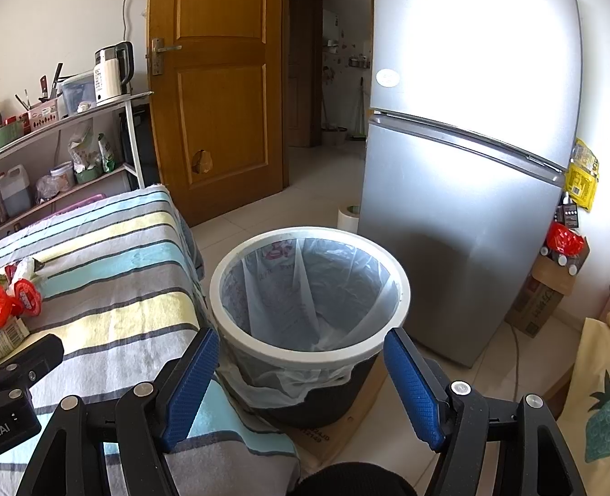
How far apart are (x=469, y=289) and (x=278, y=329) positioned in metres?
0.47

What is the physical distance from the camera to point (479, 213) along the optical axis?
509mm

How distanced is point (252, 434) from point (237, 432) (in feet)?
0.38

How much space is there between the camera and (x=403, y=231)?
67.4 cm

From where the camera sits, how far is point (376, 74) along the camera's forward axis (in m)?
0.56

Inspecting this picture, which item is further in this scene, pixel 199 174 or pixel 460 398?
pixel 199 174

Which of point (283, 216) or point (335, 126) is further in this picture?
point (335, 126)

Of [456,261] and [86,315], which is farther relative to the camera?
[456,261]

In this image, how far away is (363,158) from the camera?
260.2 cm

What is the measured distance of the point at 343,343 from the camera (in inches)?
17.36

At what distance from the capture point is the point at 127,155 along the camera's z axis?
1135 mm

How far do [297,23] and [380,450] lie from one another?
132.43 inches

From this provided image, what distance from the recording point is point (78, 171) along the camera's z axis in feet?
3.12

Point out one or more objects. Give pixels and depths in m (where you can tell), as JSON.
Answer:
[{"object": "fridge", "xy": [459, 229], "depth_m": 0.558}, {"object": "trash bin", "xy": [310, 352]}]

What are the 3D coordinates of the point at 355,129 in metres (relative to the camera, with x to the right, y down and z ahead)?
(0.674, -1.592, 3.461)

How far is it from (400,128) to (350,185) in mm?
1409

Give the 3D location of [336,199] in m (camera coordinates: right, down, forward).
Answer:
(0.198, -0.301, 1.723)

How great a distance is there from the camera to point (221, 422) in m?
0.15
